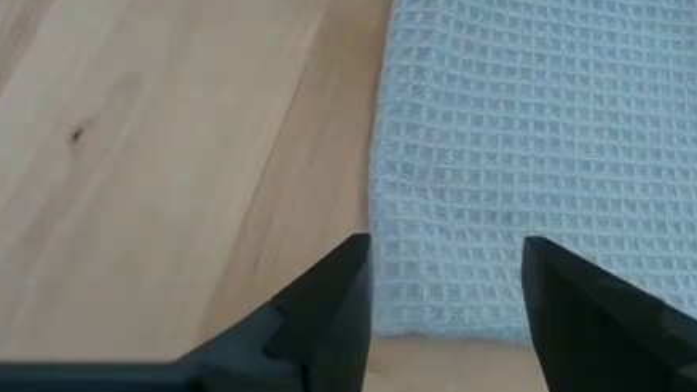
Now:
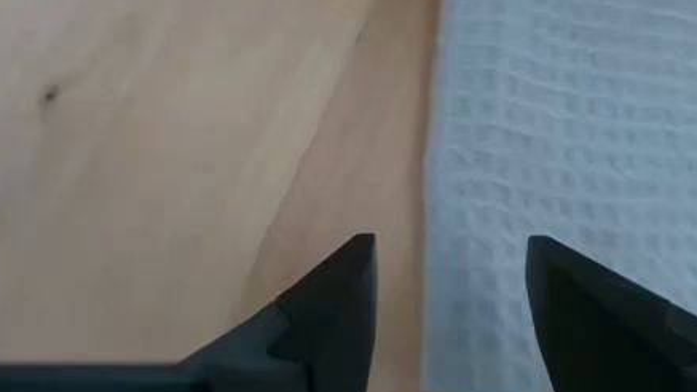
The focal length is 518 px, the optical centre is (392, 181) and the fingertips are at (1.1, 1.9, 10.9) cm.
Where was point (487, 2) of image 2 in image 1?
[418, 40]
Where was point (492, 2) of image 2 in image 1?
[422, 40]
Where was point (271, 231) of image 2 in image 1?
[238, 243]
